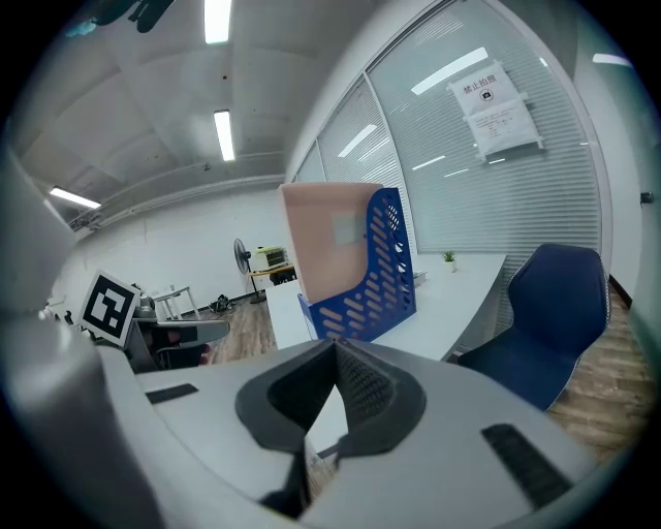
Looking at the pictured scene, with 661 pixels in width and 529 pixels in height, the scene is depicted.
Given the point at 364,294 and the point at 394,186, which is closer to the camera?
the point at 364,294

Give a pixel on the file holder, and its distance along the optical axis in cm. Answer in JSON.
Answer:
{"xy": [378, 280], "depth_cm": 29.8}

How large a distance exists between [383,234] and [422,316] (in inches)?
8.53

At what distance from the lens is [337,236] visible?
0.899 feet

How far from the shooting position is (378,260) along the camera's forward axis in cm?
29.6

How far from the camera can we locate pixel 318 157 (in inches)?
74.59

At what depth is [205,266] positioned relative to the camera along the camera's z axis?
304.6 cm

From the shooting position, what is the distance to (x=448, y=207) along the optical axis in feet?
2.499

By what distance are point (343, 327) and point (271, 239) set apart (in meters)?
3.877

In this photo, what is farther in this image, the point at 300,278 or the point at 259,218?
the point at 259,218

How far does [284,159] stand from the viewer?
10.293 ft

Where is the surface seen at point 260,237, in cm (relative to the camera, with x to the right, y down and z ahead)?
(-182.8, -64.0, 361.4)

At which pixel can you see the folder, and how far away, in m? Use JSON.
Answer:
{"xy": [322, 254], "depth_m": 0.263}

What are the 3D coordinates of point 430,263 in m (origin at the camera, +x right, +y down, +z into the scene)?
(0.487, 0.005, 0.728)

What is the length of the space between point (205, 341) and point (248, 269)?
11.017ft

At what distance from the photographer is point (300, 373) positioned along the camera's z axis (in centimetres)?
6.9

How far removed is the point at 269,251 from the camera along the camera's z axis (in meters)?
2.030

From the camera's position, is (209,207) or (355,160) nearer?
(355,160)

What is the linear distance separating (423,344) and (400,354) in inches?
9.10
